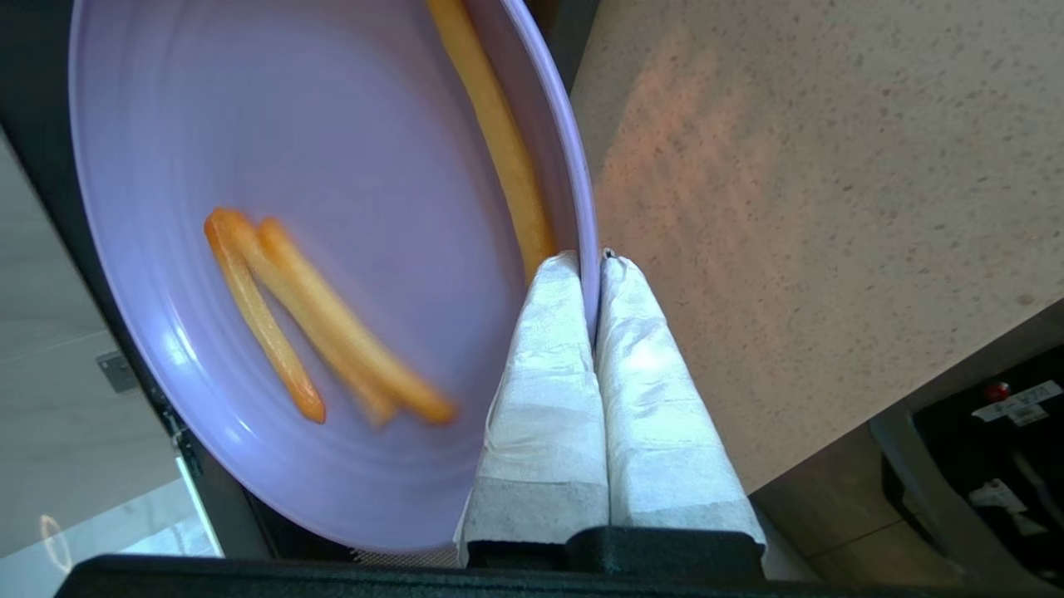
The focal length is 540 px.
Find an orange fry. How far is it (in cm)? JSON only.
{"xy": [256, 314], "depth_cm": 19.5}
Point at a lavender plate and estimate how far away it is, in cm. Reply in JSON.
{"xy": [278, 109], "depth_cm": 17.7}
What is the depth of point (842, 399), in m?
0.286
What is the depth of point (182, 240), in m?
0.197
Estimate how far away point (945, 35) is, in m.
0.205
